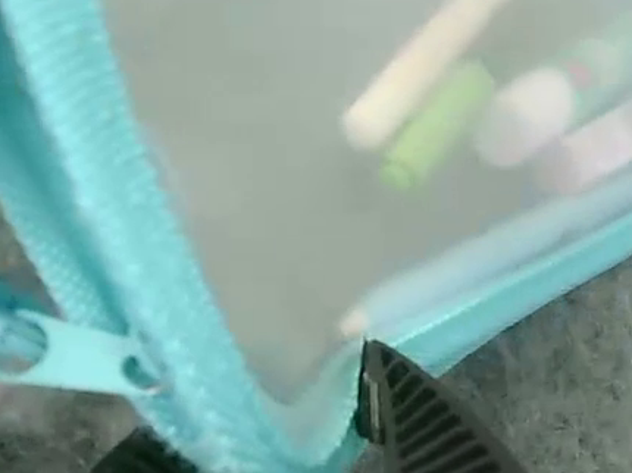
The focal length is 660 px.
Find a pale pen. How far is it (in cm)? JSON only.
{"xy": [443, 41], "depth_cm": 18.5}
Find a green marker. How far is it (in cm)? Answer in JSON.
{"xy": [443, 122], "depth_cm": 18.5}
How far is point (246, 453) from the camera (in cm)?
9.6
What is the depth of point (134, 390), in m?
0.09
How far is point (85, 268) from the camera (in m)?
0.09
